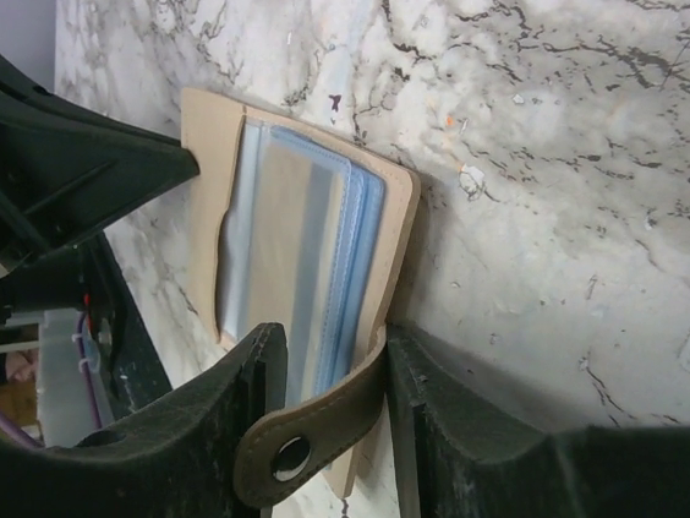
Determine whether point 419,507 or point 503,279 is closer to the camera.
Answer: point 419,507
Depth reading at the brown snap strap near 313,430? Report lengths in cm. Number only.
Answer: 11.1
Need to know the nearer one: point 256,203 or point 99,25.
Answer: point 256,203
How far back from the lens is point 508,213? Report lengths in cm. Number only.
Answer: 11.9
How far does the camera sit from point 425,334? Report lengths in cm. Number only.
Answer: 14.3
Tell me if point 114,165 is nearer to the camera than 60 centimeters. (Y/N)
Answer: Y
